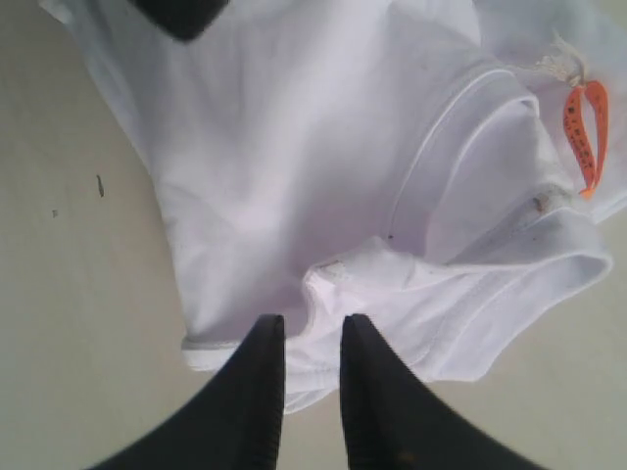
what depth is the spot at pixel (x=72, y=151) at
roughly 11.4 inches

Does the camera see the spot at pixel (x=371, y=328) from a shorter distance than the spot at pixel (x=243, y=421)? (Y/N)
N

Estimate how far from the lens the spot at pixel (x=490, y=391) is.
roughly 8.4 inches

